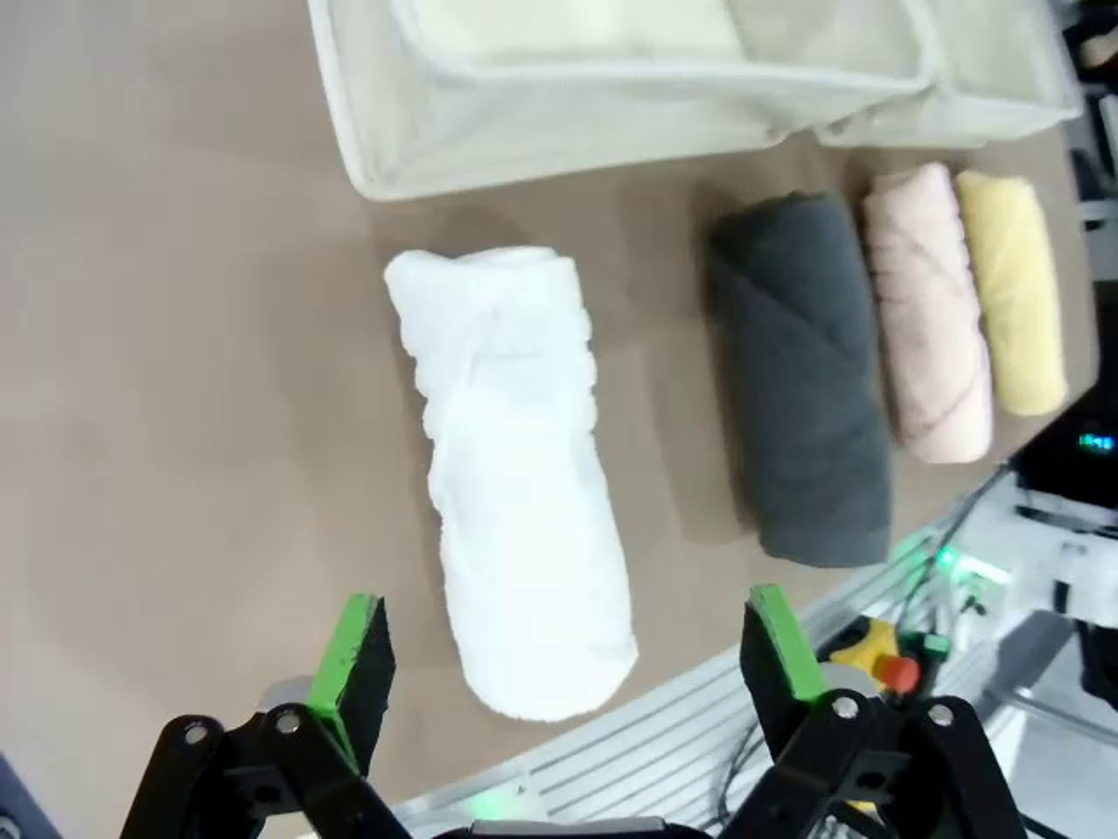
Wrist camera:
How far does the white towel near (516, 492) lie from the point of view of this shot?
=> 25.3 cm
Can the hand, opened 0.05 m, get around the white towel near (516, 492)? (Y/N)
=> N
